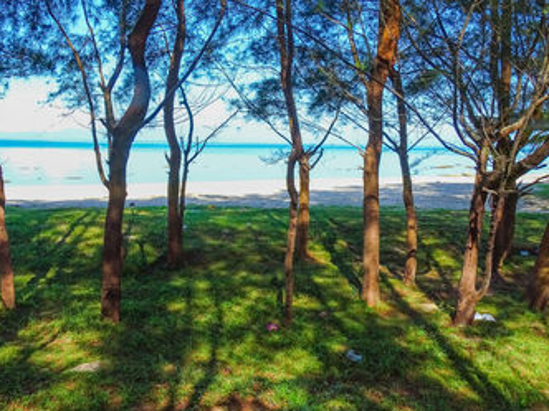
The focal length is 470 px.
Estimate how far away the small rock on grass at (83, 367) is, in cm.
527.0
